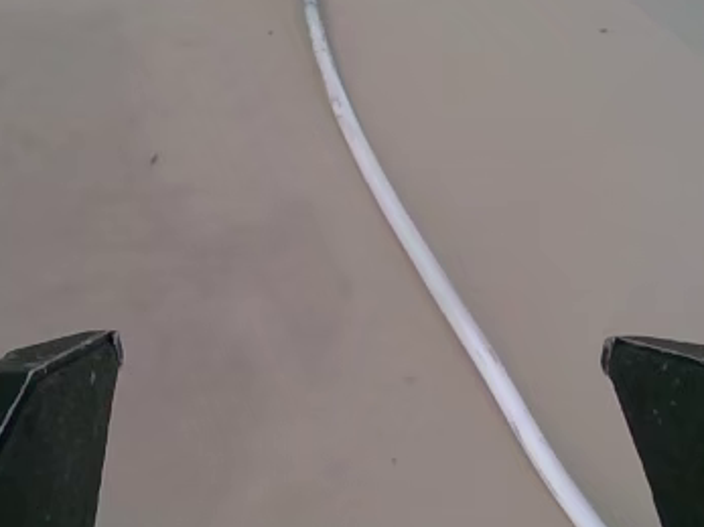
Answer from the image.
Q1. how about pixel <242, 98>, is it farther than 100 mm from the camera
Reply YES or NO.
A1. YES

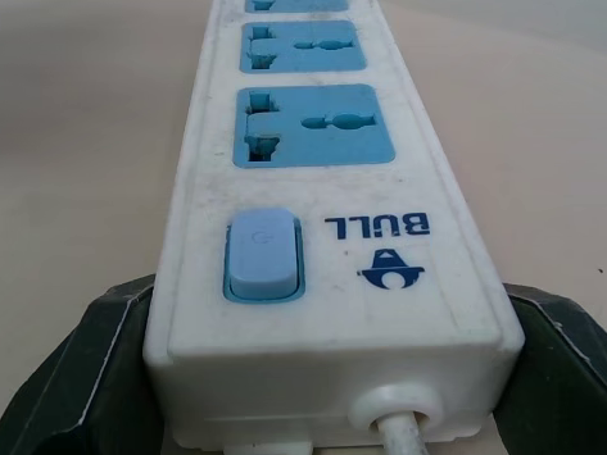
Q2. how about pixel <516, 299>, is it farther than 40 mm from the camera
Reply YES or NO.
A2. YES

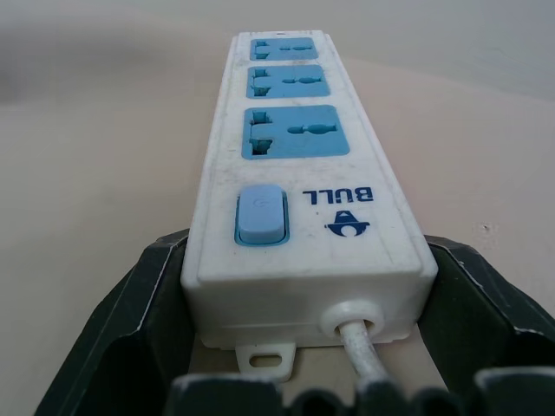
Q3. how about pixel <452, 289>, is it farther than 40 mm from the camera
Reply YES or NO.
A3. YES

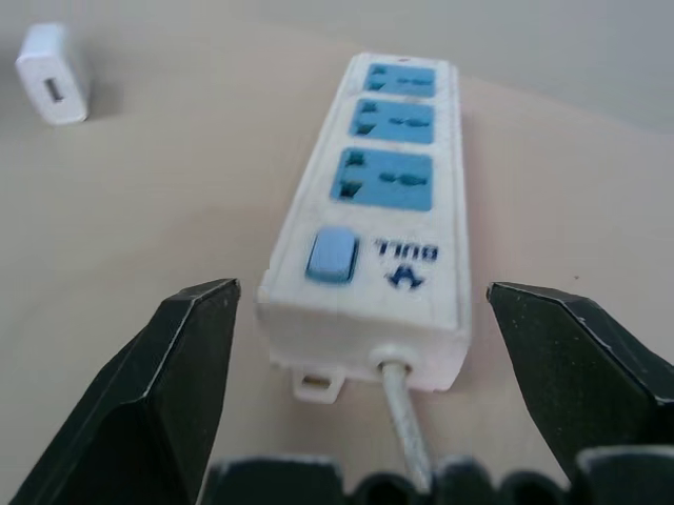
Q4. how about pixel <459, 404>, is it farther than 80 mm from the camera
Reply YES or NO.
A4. YES

